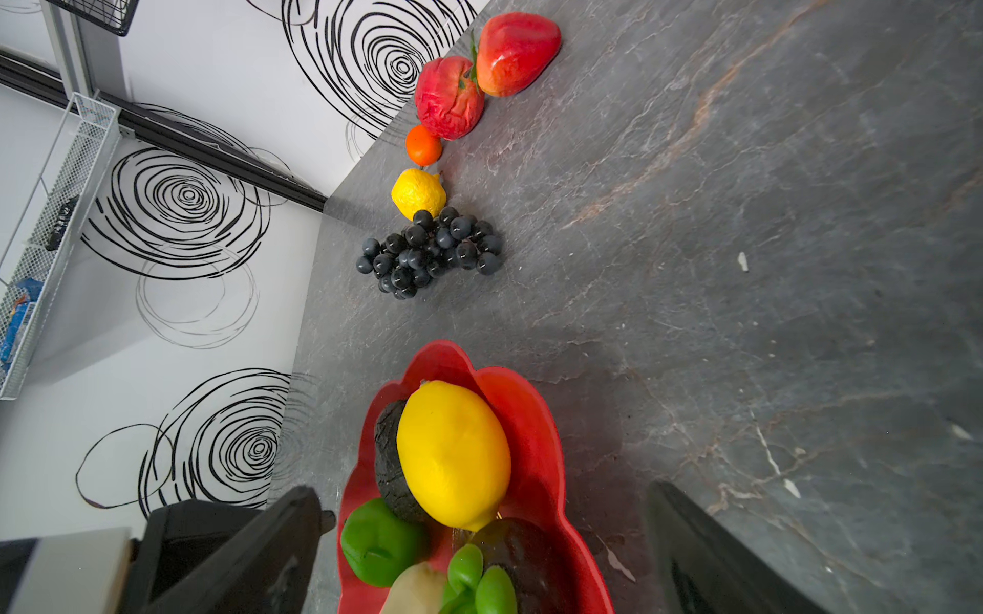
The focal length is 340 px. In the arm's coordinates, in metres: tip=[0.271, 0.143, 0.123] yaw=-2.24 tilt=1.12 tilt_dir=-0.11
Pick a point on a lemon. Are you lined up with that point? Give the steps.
Lemon: pixel (452, 444)
Going straight down, the gripper lands at: (661, 486)
Offset right in the picture: about -0.093 m
Offset up in the picture: about 0.019 m
Picture right, in the arm's axes = (cos(yaw), sin(yaw)) = (cos(-2.24), sin(-2.24)) = (-0.620, -0.784)
Picture up, in the arm's axes = (-sin(yaw), cos(yaw)) = (0.784, -0.620)
Move = offset right * picture right + offset up * picture up = -0.093 * (-0.620, -0.784) + 0.019 * (0.784, -0.620) = (0.073, 0.061) m
New position = tip + move = (0.271, 0.143) + (0.073, 0.061) = (0.344, 0.204) m
Length of the move = sqrt(0.073^2 + 0.061^2) = 0.095 m
Lined up (within 0.02 m)? 0.095 >= 0.02, so no
